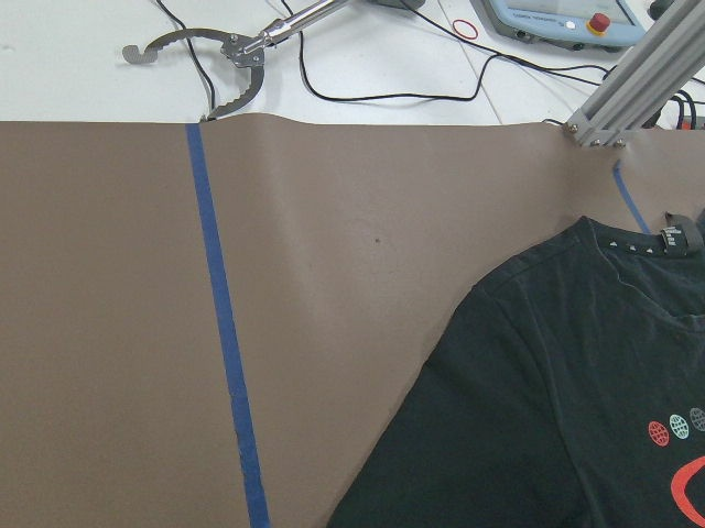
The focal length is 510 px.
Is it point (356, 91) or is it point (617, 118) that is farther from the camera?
point (356, 91)

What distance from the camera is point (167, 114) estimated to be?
1.688ft

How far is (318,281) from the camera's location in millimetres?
352

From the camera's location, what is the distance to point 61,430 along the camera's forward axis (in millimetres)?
263

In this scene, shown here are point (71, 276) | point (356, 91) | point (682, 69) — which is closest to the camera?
point (71, 276)

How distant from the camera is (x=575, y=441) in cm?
34.1

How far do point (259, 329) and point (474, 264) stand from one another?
17.8cm

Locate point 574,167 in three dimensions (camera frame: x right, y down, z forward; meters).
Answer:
(0.215, -0.096, 0.496)

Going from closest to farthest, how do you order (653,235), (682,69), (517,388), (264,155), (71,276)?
(71,276) → (517,388) → (264,155) → (682,69) → (653,235)

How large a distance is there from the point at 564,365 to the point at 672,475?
102mm

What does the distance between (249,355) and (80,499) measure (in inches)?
4.39

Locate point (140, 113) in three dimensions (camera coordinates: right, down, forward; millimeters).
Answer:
(-210, -151, 505)

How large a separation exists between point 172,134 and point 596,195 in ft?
1.253

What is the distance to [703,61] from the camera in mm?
441

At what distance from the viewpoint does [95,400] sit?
27.5 centimetres

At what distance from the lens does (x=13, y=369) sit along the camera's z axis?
27.1cm

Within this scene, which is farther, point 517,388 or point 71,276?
point 517,388

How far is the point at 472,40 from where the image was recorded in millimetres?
755

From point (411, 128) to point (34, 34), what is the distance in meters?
0.396

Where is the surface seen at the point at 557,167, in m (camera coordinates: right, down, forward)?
(0.196, -0.095, 0.490)

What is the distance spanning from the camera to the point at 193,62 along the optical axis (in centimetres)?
56.1

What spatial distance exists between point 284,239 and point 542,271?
0.209 meters

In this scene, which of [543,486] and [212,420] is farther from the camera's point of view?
[543,486]
